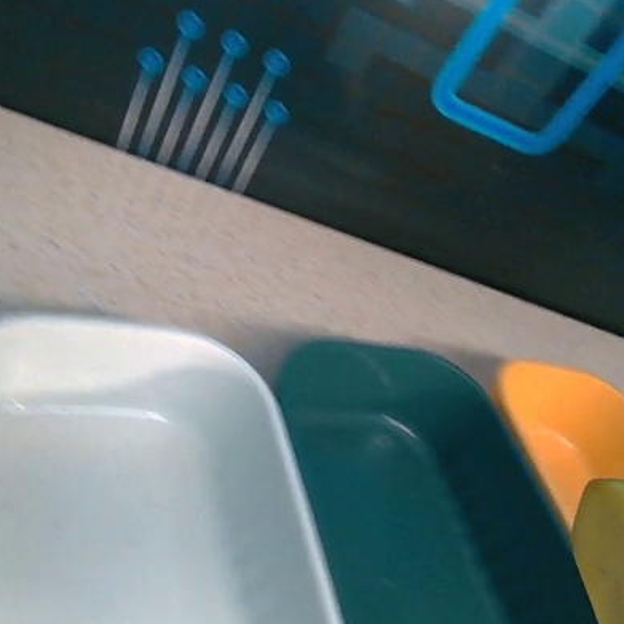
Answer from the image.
Looking at a transparency of this image from its reverse side, is the dark teal plastic tray located at <446, 540> to the left or right?
1. left
2. right
Answer:
1. left
If a curtain were drawn across the photo starting from the left edge, would the dark teal plastic tray located at <446, 540> be hidden before the centre is?
1. yes
2. no
Answer:
2. no
